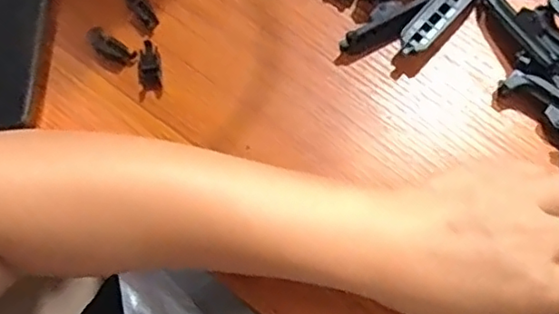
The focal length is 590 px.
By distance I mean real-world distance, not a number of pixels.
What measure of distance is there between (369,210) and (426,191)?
0.090 ft

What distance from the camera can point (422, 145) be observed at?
1.147 ft

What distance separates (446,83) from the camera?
1.194ft

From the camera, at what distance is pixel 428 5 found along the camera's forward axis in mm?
365

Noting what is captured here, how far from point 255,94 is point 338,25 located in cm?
6.9

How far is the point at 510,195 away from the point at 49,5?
30.3 centimetres

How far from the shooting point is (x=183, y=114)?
0.369 m

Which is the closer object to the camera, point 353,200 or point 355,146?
point 353,200

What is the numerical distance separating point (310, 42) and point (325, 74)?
24 mm

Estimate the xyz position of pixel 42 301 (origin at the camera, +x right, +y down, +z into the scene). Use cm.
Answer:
(-38.4, 23.9, 95.9)

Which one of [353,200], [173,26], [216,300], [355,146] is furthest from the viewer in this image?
[216,300]

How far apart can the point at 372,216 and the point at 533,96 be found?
15.2cm

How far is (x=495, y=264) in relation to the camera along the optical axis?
233 mm

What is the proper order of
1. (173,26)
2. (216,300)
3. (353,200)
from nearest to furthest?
(353,200) < (173,26) < (216,300)

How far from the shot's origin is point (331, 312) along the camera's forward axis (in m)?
0.318

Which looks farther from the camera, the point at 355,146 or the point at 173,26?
the point at 173,26

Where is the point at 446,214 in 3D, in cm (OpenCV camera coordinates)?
(7.3, 2.5, 24.9)

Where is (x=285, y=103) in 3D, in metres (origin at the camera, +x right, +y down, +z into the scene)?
(0.005, -0.031, 0.365)

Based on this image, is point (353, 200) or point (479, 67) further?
point (479, 67)

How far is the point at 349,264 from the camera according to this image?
0.259m

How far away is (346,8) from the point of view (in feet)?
1.259

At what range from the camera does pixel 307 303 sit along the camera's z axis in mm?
319
